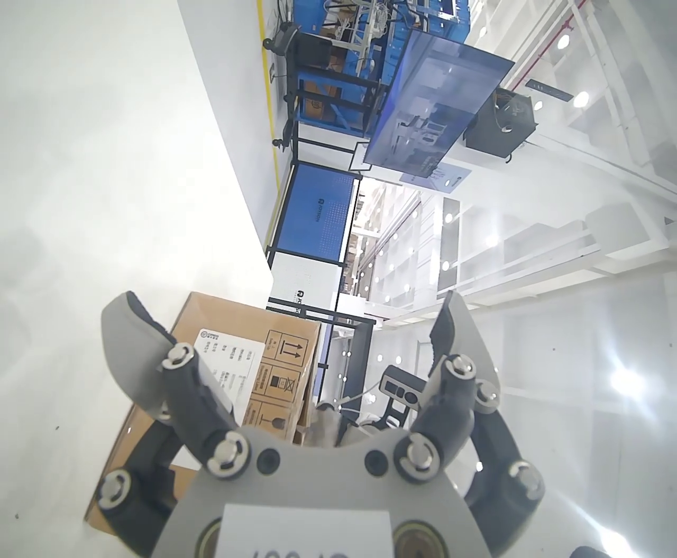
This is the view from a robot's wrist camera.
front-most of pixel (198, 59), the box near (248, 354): the box near (248, 354)
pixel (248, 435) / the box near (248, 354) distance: 0.2 m
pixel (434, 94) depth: 2.0 m
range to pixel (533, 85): 2.7 m
